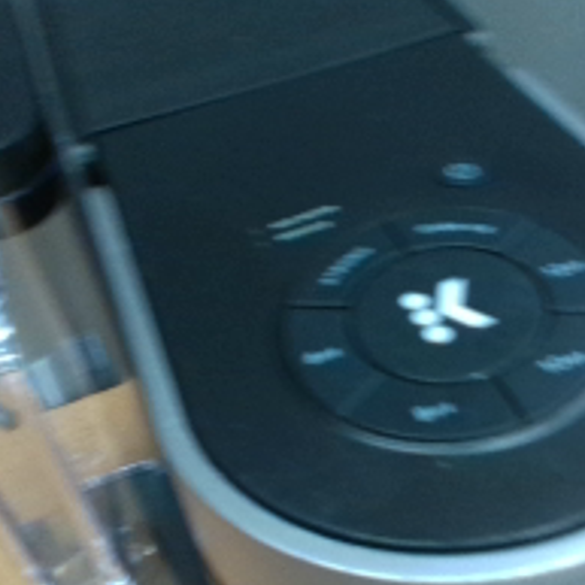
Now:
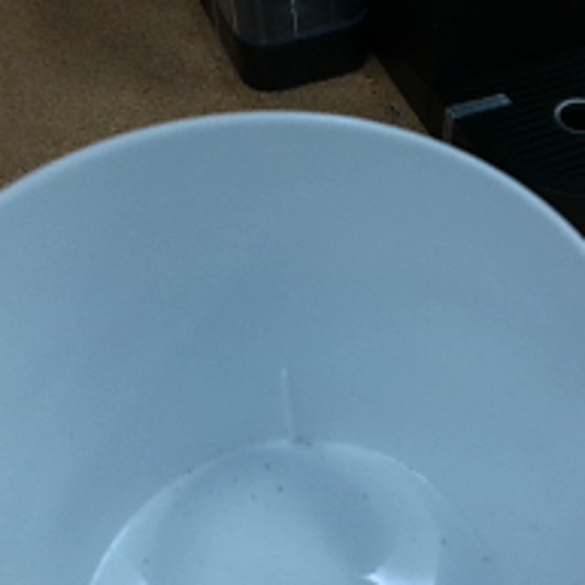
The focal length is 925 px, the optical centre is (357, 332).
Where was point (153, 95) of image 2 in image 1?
out of view
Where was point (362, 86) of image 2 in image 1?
out of view
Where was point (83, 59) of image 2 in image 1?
out of view
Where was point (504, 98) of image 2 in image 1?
out of view
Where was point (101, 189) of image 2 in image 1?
out of view
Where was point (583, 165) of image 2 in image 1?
out of view
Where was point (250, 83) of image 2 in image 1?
out of view
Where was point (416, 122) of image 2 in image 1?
out of view
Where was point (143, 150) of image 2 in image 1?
out of view
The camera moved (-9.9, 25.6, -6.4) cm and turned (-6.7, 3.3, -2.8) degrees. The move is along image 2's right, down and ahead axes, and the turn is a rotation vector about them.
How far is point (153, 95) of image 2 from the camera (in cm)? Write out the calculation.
In image 1: out of view, so can't triangulate
Depth by eye ≈ 52.0 cm
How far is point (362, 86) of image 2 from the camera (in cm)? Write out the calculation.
In image 1: out of view, so can't triangulate
Depth by eye ≈ 52.2 cm
